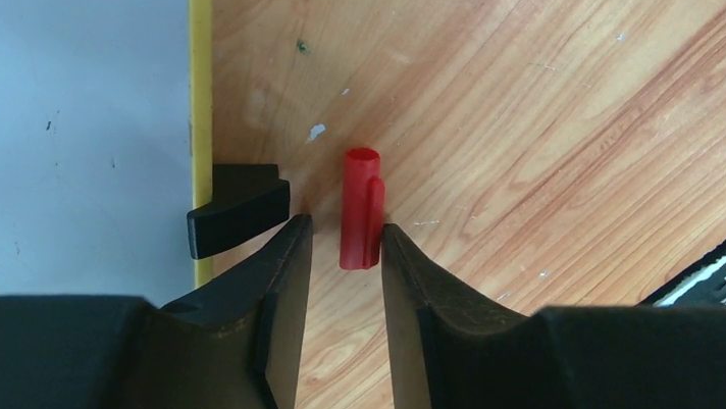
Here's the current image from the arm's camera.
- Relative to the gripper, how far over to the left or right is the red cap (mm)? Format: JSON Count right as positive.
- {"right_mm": 5}
